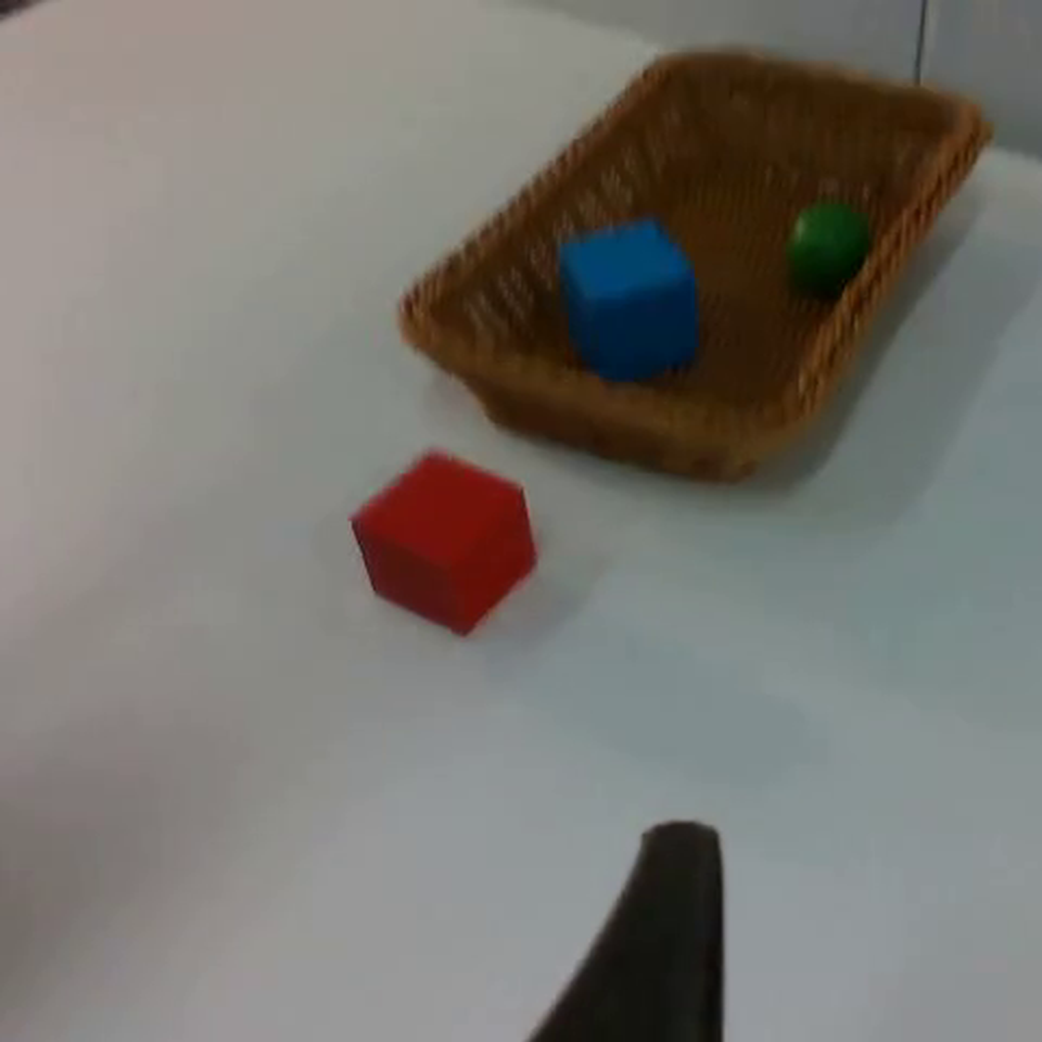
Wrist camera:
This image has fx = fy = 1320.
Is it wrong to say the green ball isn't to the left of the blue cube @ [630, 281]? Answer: no
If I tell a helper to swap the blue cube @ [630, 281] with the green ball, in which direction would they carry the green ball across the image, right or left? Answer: left
